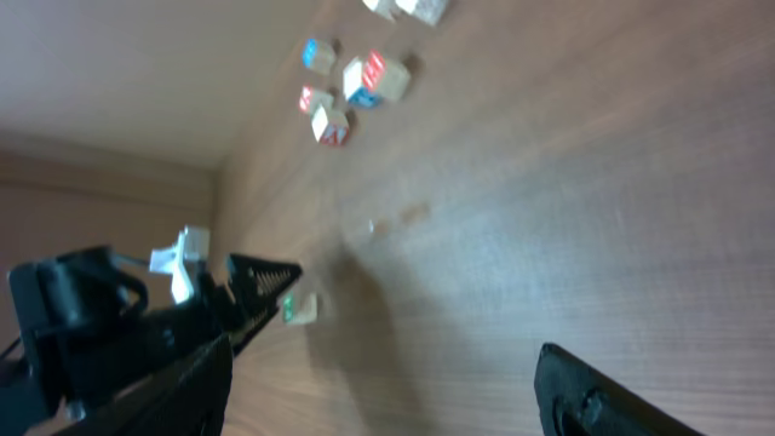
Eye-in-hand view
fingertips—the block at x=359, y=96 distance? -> about 339mm
